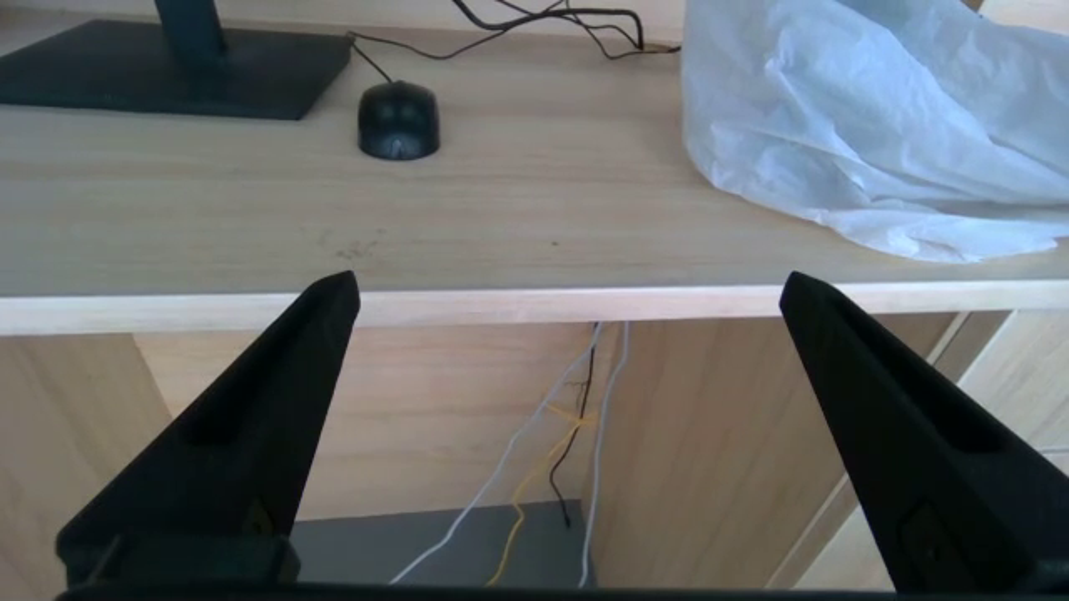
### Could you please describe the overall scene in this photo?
The photo shows a light wood-look desk with a few items on top, including a computer mouse, a dark stand and some crumpled white plastic. Several cables hang in the open space below the desktop. Two black gripper fingers reach in from the left and right sides.

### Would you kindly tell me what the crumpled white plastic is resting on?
The crumpled white plastic is resting on the desk.

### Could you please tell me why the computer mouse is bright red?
It isn't red; it's black.

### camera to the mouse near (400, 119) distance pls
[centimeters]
It's roughly 32.6 cm from the lens.

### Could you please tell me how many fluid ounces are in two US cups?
16 US fluid ounces.

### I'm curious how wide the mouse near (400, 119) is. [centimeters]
4.8 cm

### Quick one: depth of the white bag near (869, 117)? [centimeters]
It's about 26.3 cm away.

